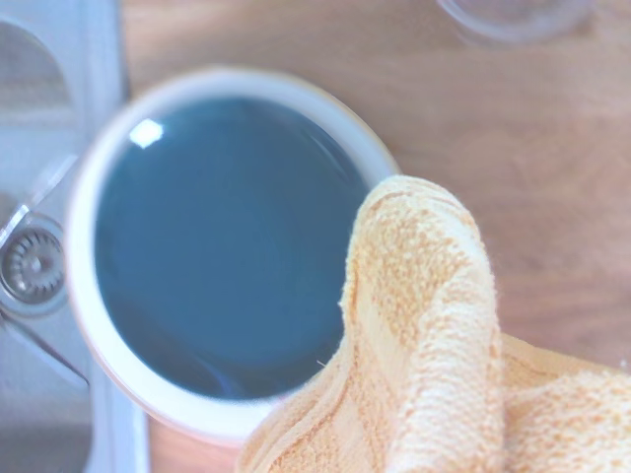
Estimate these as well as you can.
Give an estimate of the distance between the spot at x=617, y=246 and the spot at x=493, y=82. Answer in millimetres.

137 mm

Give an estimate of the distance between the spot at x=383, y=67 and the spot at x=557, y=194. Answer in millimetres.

147 mm

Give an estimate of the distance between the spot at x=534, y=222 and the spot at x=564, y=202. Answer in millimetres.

23 mm

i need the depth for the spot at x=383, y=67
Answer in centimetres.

41.5 cm

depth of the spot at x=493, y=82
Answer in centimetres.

40.3 cm

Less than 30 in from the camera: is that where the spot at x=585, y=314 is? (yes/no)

Yes

